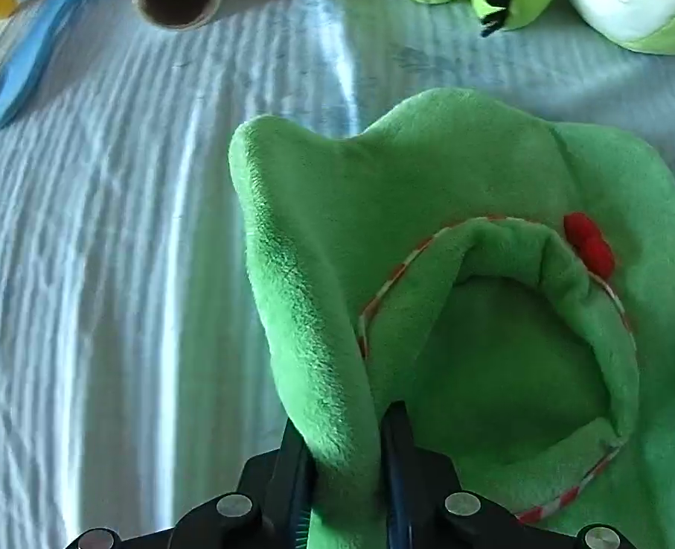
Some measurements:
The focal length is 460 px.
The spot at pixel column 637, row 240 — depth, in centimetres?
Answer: 14.9 cm.
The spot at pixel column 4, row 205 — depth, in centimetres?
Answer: 20.7 cm.
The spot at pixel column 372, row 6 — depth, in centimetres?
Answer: 23.1 cm.
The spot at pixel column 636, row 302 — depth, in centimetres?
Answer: 14.2 cm.
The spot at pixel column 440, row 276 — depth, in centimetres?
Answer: 12.9 cm.
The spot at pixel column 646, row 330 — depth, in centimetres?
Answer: 13.7 cm.
